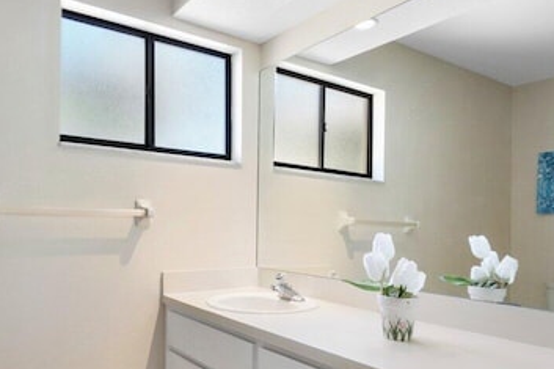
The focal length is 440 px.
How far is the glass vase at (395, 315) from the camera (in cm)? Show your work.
Edge pixels: (398, 297), (398, 342)
True span ≈ 13.4 cm
Span in the image = 342 - 297 = 45 px
Depth = focal length * true span / span in the image = 440 * 13.4 / 45 = 131.0 cm
